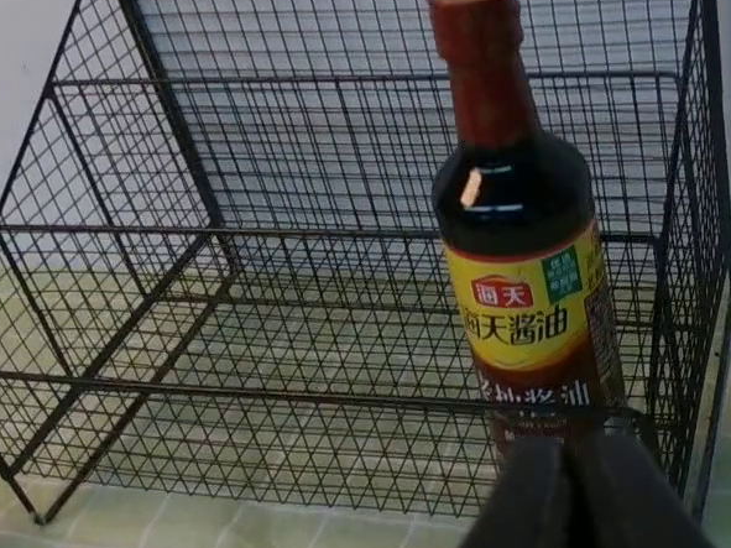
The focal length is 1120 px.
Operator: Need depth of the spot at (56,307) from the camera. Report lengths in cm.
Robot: Roughly 86.2 centimeters.
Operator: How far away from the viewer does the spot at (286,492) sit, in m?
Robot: Close to 0.639 meters.
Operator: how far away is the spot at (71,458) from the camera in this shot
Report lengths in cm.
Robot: Around 71.6 centimeters.
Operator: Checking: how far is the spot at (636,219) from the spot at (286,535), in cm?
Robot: Around 27.4 centimeters, point to point.
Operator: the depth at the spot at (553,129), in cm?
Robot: 65.4 centimeters or so.
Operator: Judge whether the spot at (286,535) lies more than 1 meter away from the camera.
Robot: no
